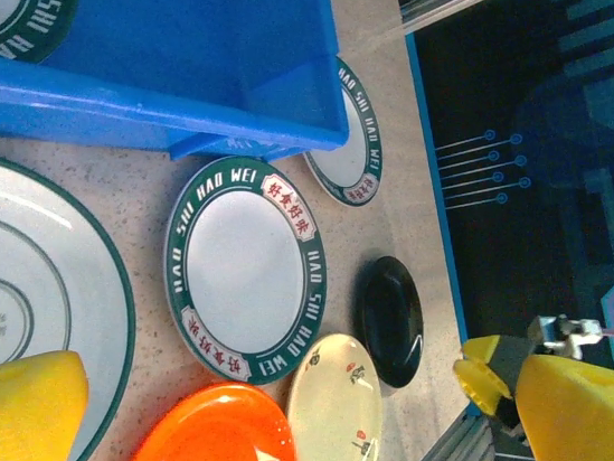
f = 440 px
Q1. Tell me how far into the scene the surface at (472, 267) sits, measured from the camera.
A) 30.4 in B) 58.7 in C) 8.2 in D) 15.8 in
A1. A

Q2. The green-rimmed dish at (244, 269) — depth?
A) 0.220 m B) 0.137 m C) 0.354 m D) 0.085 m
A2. C

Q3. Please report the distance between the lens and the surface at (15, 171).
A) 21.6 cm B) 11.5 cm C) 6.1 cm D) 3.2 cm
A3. A

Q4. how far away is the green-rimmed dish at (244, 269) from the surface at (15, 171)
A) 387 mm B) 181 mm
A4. B

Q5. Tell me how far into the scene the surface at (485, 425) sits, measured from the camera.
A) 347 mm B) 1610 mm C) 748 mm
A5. C

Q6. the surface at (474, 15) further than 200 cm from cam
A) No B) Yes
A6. A

